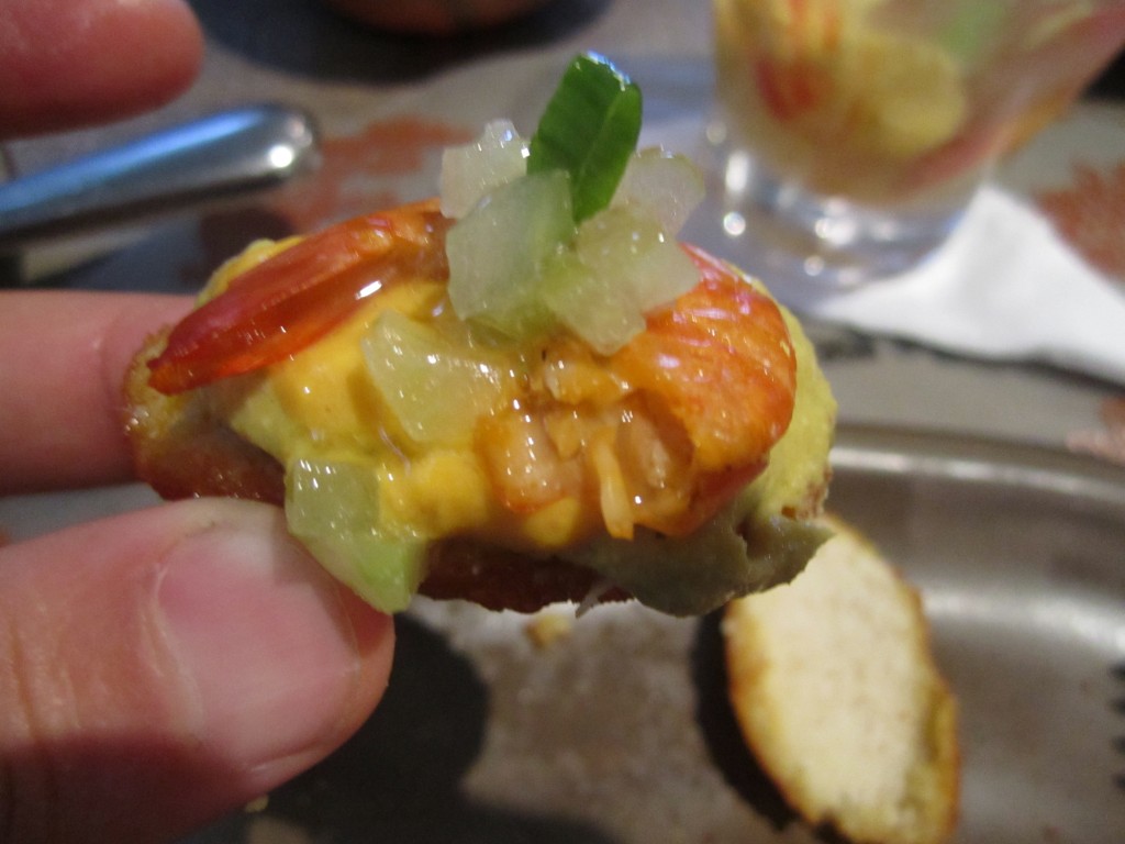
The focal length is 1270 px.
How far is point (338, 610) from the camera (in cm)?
9.8
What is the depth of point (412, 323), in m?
0.089
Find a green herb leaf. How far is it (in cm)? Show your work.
Location: (589, 132)
Opposite edges: (575, 220), (600, 57)
Span in pixels = sqrt((600 - 575)^2 + (220 - 57)^2) = 165 px
Physical span: about 1.1 cm
Depth = focal length * physical span / span in pixels = 1270 * 1.1 / 165 = 8.5 cm
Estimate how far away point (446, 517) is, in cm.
8.8
